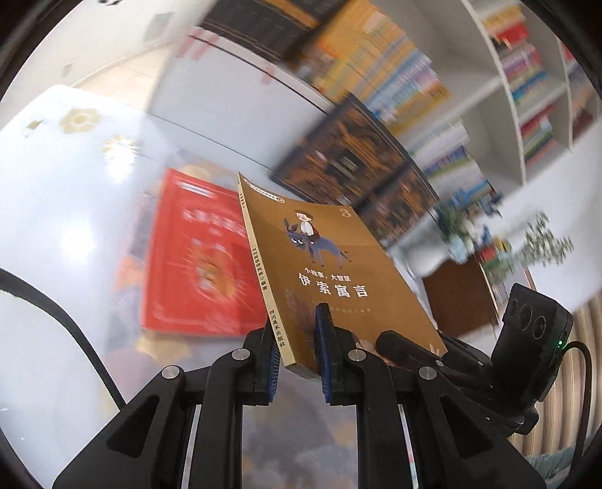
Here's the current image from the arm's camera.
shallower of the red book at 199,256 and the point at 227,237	The red book at 199,256.
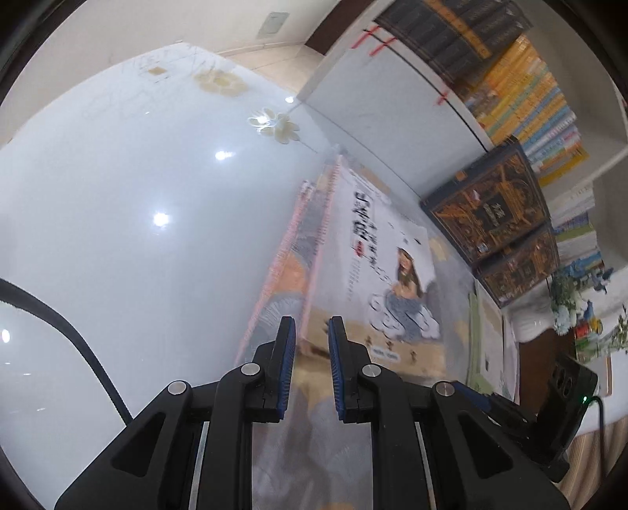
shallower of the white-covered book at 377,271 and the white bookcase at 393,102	The white-covered book.
